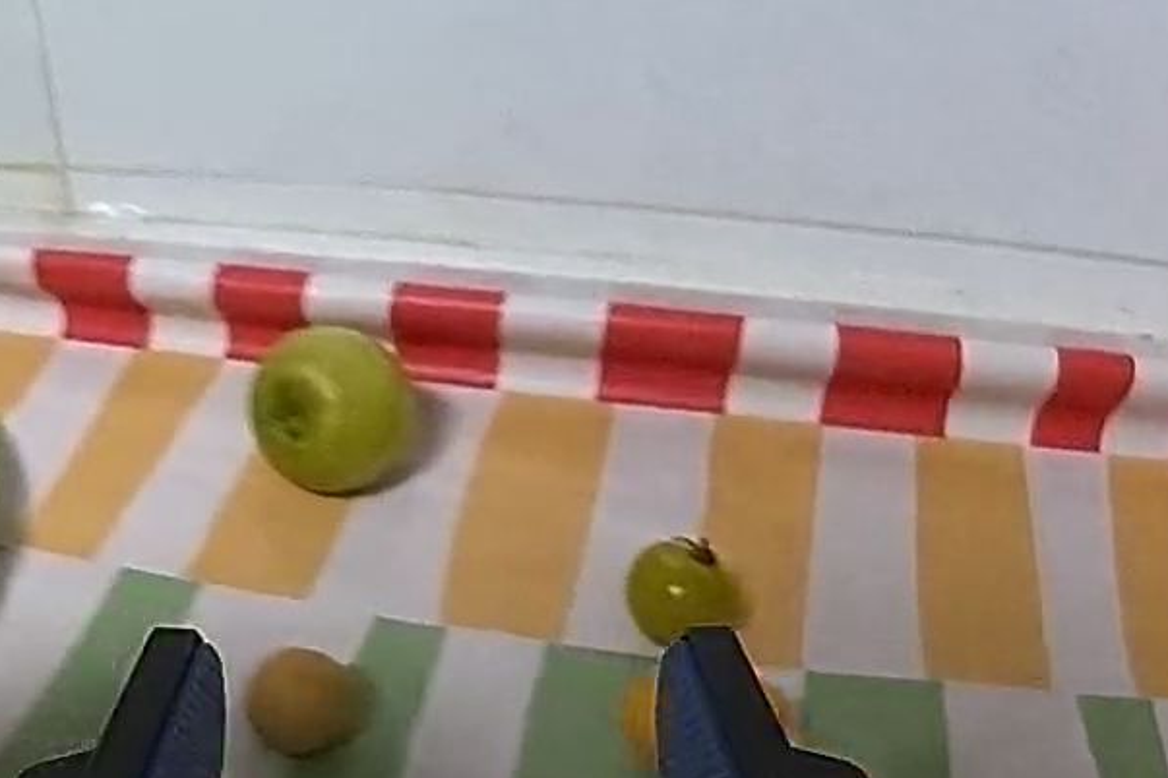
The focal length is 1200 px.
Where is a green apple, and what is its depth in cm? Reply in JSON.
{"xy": [330, 397], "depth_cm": 34.2}
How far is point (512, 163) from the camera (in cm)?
38.7
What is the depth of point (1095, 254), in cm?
35.1
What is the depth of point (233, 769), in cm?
27.6
